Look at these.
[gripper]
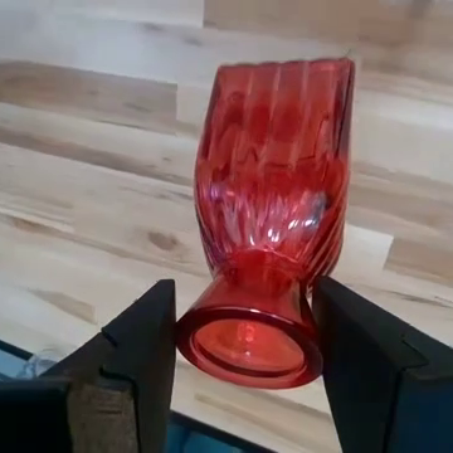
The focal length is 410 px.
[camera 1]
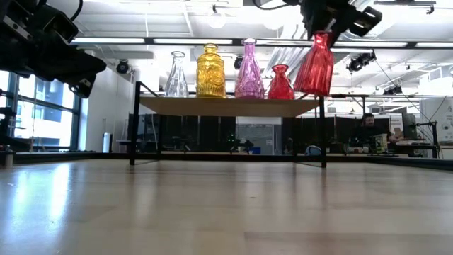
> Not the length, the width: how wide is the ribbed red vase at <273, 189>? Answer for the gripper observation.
4.1cm.
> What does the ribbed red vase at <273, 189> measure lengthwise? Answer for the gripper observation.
9.1cm.
